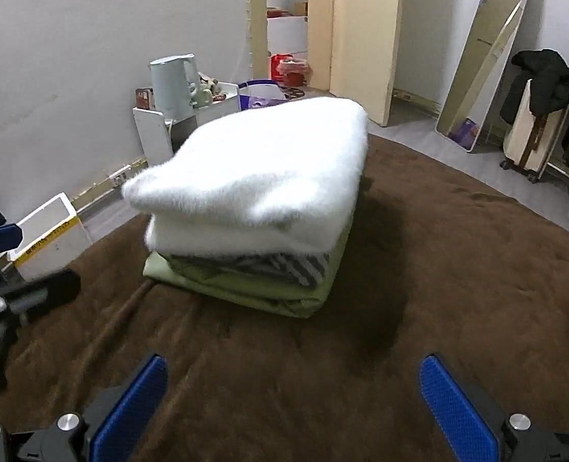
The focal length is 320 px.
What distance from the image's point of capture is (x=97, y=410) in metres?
0.071

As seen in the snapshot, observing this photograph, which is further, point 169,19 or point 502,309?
point 169,19

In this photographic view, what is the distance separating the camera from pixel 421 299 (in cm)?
45.3

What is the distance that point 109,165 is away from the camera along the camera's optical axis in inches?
52.72

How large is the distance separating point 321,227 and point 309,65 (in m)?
2.719

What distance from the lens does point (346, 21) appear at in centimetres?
198.3

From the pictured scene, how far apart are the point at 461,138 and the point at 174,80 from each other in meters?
1.790

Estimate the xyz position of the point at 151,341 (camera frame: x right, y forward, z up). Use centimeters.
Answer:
(-18.6, 39.4, -14.8)

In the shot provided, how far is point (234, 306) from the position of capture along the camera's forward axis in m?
0.434

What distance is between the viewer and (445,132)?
6.465 ft

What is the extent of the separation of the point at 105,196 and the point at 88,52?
0.707 metres

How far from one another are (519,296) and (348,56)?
2223mm

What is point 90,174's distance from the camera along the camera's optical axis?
4.177 feet

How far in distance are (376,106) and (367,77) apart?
0.753ft

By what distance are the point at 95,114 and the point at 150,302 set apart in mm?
1146

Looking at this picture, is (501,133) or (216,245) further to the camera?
(501,133)

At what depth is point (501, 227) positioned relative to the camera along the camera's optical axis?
0.564 metres

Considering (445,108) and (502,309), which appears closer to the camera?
(502,309)

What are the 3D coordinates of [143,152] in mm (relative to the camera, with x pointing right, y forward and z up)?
(-707, 1459, 410)

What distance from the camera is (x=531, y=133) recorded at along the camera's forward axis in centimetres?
143.1

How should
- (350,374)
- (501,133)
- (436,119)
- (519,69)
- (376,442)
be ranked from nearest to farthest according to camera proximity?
(376,442)
(350,374)
(519,69)
(501,133)
(436,119)

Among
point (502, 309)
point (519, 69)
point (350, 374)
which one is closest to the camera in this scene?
point (350, 374)

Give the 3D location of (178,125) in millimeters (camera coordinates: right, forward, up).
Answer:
(-444, 1241, 456)
